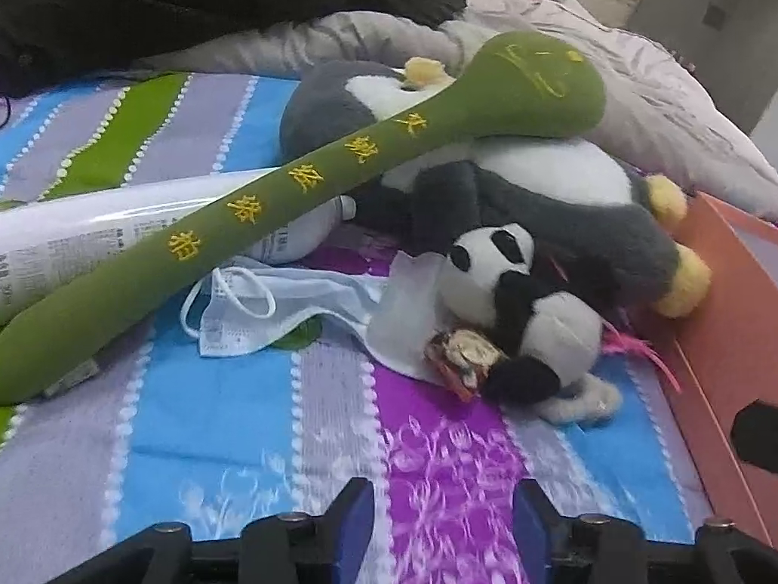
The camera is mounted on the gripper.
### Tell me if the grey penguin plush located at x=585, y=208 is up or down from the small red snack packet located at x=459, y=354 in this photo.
up

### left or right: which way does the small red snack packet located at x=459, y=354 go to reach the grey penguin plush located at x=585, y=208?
right

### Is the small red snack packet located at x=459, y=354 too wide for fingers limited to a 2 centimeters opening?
yes

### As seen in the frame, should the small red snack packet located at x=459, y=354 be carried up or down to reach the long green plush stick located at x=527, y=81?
up

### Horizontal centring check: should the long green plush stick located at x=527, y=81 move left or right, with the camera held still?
left

